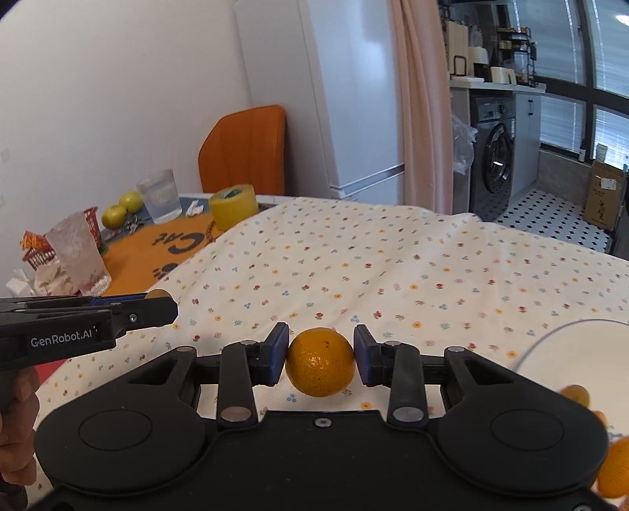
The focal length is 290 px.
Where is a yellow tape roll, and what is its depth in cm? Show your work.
Position in the image: (232, 204)
Edge pixels: (212, 214), (256, 199)
Apparent size = √((256 - 212)² + (214 - 199)²) = 46 px
Actual size ≈ 7.5 cm
Distance = focal length · actual size / apparent size = 290 · 7.5 / 46 = 47.3 cm
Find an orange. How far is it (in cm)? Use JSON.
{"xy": [319, 359], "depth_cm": 11.5}
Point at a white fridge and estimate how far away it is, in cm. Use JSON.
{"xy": [322, 59], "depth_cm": 71.2}
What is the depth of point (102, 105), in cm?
77.8
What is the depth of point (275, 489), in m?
0.04
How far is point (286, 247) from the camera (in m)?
0.38
